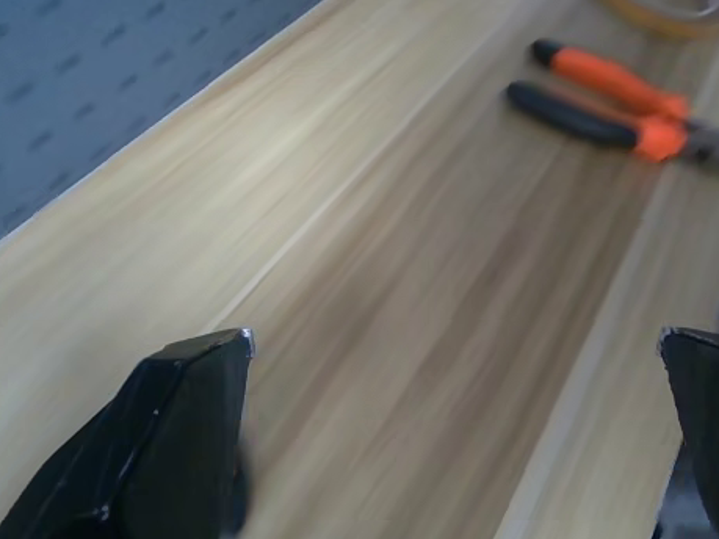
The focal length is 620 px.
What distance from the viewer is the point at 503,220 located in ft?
1.019

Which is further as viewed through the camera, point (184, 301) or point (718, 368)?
point (184, 301)

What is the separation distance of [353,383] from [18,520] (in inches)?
7.67

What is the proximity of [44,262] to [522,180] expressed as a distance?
0.232 m

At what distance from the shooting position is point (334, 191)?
1.027 ft

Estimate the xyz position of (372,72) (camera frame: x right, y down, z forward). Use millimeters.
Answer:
(8, -115, 368)

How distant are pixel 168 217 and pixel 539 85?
0.233 metres

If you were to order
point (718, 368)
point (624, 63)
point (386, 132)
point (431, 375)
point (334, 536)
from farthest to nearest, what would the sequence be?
1. point (624, 63)
2. point (386, 132)
3. point (431, 375)
4. point (334, 536)
5. point (718, 368)

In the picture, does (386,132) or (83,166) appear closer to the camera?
(83,166)

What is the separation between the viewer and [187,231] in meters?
0.290

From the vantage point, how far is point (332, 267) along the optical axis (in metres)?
0.286

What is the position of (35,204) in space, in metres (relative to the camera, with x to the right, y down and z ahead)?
(-0.142, -0.028, 0.284)

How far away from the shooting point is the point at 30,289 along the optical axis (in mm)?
266

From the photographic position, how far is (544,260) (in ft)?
0.976

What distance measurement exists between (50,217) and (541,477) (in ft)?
0.785

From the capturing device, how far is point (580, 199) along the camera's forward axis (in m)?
0.323

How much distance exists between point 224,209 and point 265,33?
0.423ft

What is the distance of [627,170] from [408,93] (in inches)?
5.20

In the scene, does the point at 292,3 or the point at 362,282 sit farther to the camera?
the point at 292,3

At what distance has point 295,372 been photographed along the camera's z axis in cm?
25.4

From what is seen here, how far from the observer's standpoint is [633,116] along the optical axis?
1.198ft

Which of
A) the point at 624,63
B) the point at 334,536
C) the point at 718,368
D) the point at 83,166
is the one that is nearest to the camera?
the point at 718,368

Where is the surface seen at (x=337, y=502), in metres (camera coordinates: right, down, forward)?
(-0.008, 0.086, 0.226)
